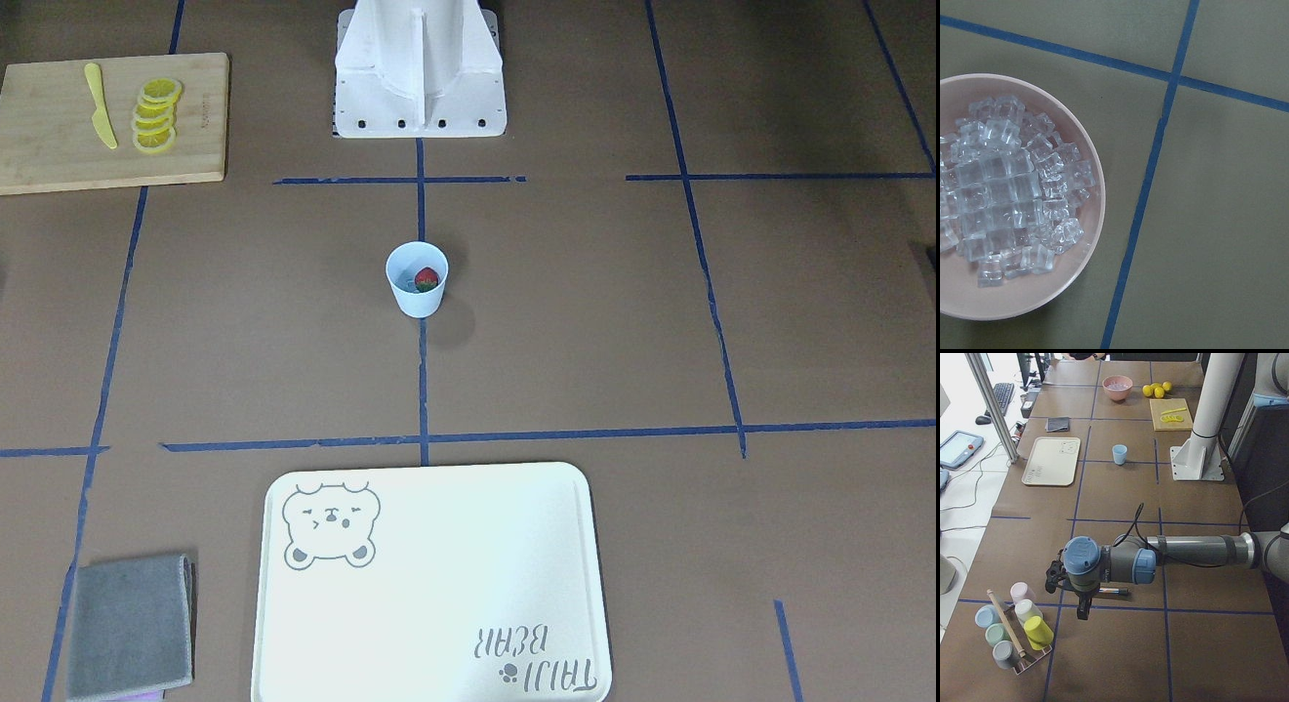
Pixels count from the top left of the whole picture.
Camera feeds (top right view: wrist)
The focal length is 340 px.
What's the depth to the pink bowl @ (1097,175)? 28.3 cm
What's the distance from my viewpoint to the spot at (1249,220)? 37.3 cm
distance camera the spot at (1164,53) 36.5 cm
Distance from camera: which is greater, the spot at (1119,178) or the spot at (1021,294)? the spot at (1119,178)
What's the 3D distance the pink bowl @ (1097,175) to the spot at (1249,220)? 19.3 cm
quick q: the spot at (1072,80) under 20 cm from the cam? no
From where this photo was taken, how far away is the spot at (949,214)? 31.7 cm
